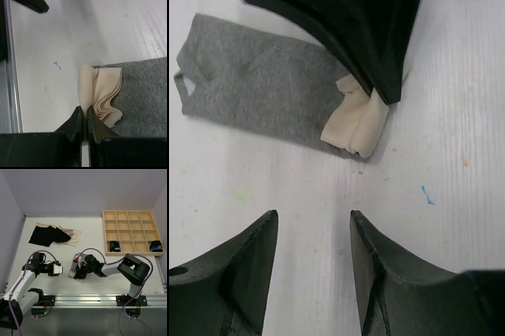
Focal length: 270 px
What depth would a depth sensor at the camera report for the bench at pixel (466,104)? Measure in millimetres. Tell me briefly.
Approximately 205 mm.
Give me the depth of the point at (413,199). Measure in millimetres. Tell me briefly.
About 207 mm from the camera.
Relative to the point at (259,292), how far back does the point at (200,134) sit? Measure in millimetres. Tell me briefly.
160 mm farther.
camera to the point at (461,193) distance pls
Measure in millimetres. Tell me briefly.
I'd estimate 199 mm.
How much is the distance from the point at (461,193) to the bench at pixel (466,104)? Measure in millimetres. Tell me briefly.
My estimate is 66 mm.
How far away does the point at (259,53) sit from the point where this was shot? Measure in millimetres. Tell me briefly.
Maybe 254 mm.
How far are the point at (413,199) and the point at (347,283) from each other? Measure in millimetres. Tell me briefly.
I'd say 83 mm.
